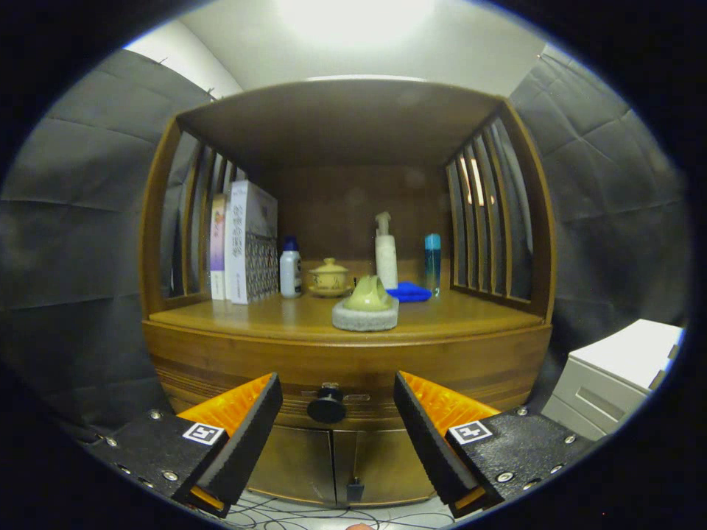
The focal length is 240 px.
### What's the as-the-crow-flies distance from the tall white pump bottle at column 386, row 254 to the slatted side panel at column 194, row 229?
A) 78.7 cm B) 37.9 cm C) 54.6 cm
B

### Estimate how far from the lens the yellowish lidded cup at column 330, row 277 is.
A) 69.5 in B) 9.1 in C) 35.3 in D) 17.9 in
D

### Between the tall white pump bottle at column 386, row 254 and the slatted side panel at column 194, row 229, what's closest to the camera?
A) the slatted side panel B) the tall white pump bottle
A

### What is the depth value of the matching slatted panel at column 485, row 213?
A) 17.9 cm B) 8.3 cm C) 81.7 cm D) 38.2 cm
D

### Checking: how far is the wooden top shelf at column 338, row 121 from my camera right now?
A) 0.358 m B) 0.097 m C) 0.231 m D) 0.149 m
A

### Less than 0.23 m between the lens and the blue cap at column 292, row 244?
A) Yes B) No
B

